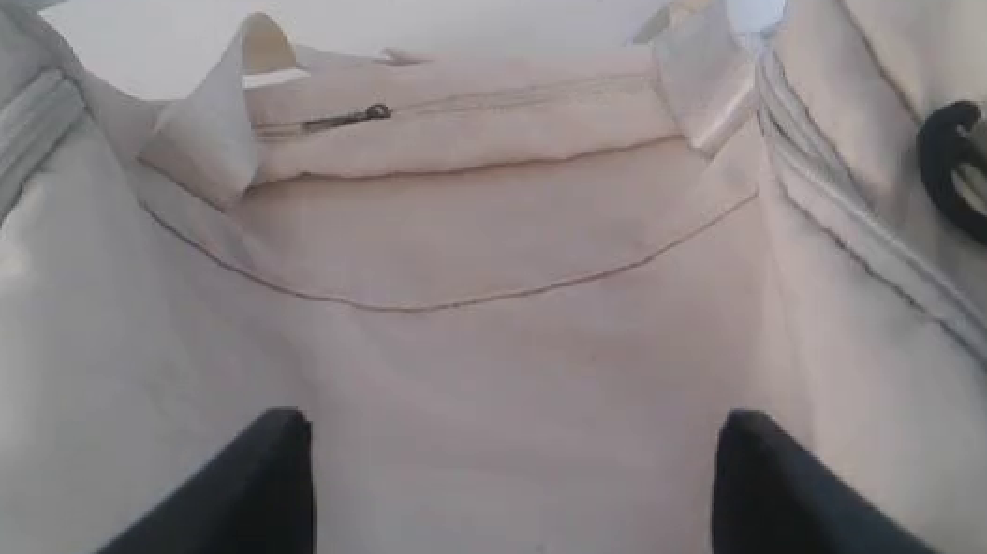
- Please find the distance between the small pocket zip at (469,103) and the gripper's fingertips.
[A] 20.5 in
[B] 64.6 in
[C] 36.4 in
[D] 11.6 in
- [D]
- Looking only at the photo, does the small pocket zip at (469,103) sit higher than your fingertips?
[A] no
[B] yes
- [B]
